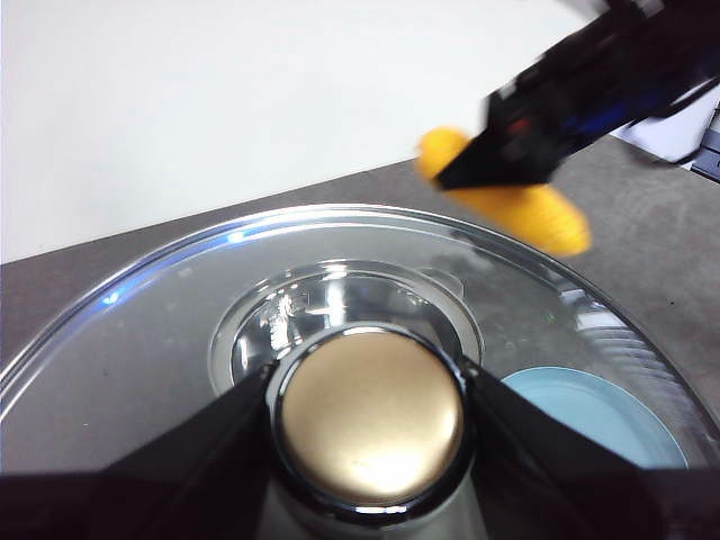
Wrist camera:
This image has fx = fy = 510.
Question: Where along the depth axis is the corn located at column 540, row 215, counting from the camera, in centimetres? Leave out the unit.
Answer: 33.4

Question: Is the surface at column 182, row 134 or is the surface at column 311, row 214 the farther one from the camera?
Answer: surface at column 182, row 134

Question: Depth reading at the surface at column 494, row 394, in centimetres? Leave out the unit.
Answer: 10.7

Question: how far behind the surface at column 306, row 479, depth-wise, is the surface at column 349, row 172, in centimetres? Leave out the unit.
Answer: 89.6

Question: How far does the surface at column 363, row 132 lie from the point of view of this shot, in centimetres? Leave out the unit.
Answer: 94.9

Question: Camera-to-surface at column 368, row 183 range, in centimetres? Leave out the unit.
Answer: 95.1

